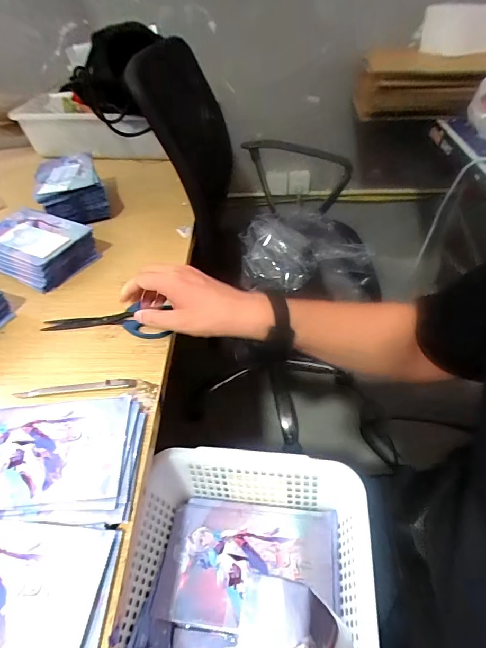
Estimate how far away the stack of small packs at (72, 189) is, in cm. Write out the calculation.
Edges: (34, 192), (106, 193)
True size across the view ≈ 15.0 cm
Size in the image = √((106 − 34)² + (193 − 192)²) = 72 px
Focal length ≈ 380 px
Depth = focal length × true size ÷ size in the image = 380 × 15.0 ÷ 72 = 79.2 cm
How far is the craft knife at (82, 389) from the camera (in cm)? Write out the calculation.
Edges: (14, 394), (136, 382)
True size across the view ≈ 15.4 cm
Size in the image = √((136 − 14)² + (394 − 382)²) = 123 px
Depth = focal length × true size ÷ size in the image = 380 × 15.4 ÷ 123 = 47.6 cm
